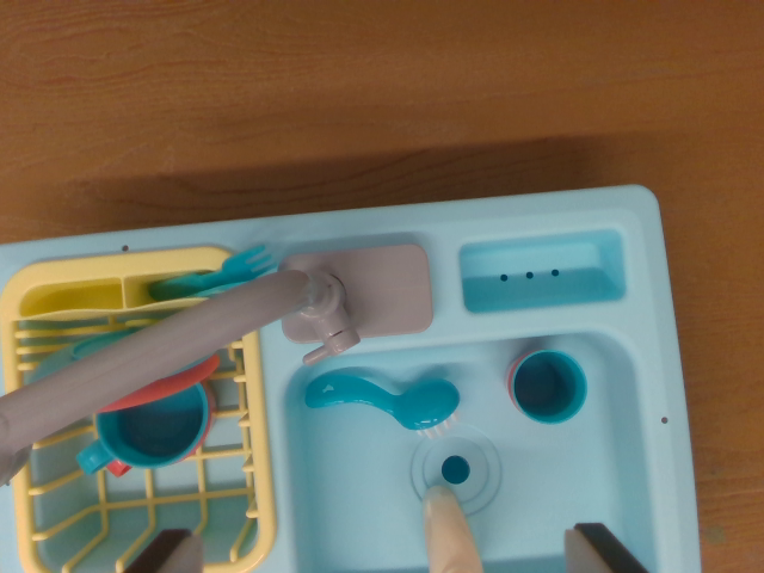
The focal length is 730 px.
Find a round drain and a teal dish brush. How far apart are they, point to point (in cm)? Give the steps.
Round drain: at (460, 460), depth ≈ 47.3 cm
Teal dish brush: at (425, 408), depth ≈ 44.4 cm
Offset across the image ≈ 4.4 cm
Depth offset = 47.3 − 44.4 = 2.9 cm
Distance = √(offset across the image² + depth offset²) = √(4.4² + 2.9²) = 5.3 cm
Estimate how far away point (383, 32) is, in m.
0.52
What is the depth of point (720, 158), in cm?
51.8
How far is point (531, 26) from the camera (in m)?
0.52
